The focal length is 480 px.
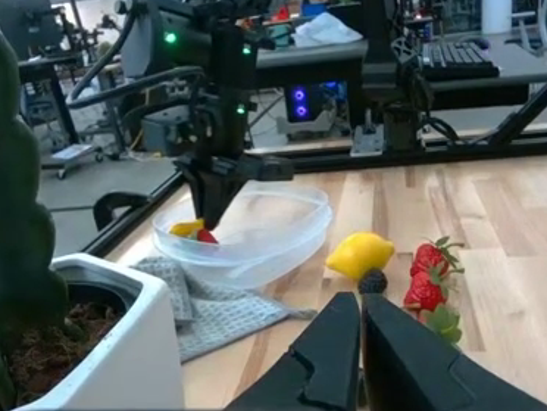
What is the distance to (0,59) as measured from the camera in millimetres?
162

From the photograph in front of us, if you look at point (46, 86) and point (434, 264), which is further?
point (46, 86)

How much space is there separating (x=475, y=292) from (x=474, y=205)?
0.199m

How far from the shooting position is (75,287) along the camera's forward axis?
23.4 cm

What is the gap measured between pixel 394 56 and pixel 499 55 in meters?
0.798

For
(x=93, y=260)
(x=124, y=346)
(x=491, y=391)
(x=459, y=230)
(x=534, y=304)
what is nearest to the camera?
(x=491, y=391)

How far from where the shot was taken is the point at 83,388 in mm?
145

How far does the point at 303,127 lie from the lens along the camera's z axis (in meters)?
3.521

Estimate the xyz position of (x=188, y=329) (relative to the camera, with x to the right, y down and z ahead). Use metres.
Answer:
(-0.070, 0.104, 0.401)

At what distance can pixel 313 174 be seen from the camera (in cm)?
76.6

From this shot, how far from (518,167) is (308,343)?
0.693m

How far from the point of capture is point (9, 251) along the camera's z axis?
176 mm

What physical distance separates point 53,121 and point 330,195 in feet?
14.008

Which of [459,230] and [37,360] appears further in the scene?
[459,230]

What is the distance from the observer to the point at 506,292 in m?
0.387

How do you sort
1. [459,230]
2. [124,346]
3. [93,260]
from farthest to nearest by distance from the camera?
[459,230]
[93,260]
[124,346]

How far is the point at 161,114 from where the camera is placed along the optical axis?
18.56 inches

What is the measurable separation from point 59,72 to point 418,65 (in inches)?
163.31

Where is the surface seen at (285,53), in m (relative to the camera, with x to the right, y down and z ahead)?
(0.034, -0.371, 1.191)

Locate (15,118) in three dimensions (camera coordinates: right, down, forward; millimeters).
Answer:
(-86, -29, 168)

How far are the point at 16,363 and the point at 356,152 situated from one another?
659mm

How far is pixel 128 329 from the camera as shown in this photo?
177 millimetres
